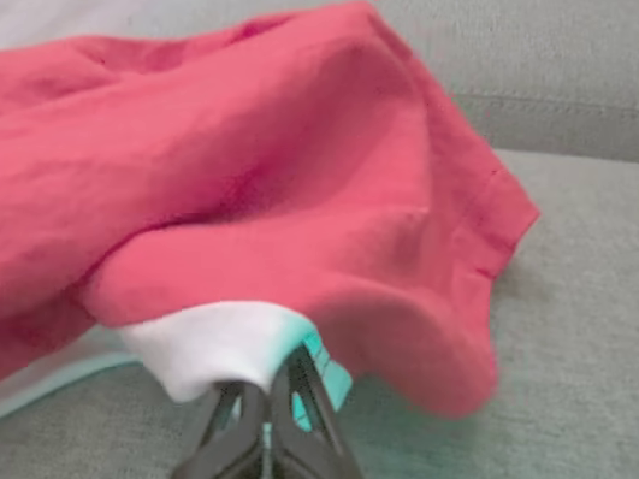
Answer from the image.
The estimated depth of the garment at <31, 226> from the camera is 121 millimeters.
Of the spot at pixel <158, 231> and the spot at pixel <542, 279>, the one with the larger depth is the spot at pixel <542, 279>.
The spot at pixel <633, 172> is at a depth of 276 millimeters.
